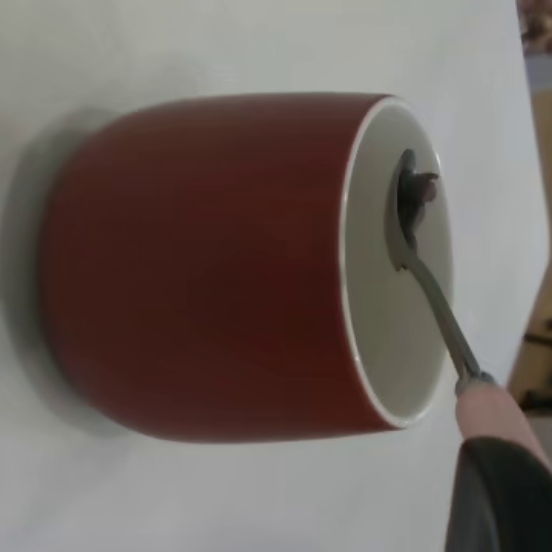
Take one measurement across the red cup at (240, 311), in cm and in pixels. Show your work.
Real span ≈ 8.7 cm
Edge pixels: (235, 96), (243, 440)
Span in the image = sqrt((243 - 235)^2 + (440 - 96)^2) = 344 px
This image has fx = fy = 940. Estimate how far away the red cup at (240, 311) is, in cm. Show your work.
Depth = focal length * real span / span in the image = 940 * 8.7 / 344 = 23.8 cm
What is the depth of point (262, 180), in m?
0.214
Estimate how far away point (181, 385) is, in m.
0.230
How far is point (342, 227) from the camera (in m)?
0.205
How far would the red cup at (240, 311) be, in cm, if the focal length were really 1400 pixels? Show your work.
Depth = focal length * real span / span in the image = 1400 * 8.7 / 344 = 35.4 cm
